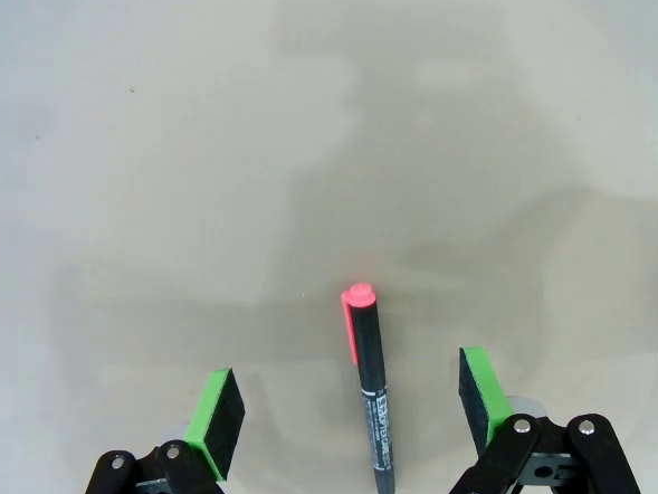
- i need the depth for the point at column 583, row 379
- 170 millimetres
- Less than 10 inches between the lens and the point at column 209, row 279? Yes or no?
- yes
